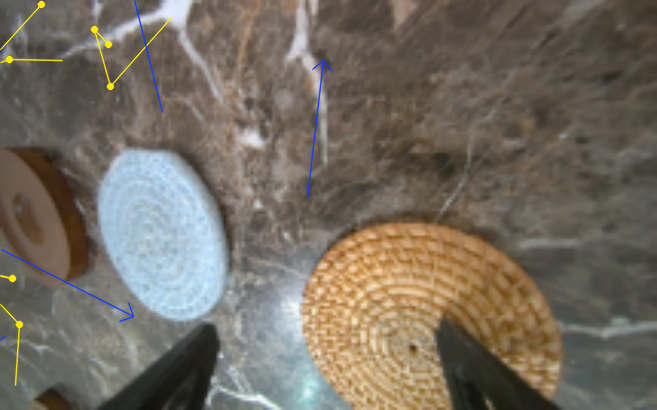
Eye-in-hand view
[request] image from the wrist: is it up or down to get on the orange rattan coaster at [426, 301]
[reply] Up.
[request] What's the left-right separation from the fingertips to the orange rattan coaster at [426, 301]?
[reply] Right: 4.1 centimeters.
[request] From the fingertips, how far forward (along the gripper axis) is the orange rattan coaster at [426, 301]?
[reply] 0.7 centimeters.
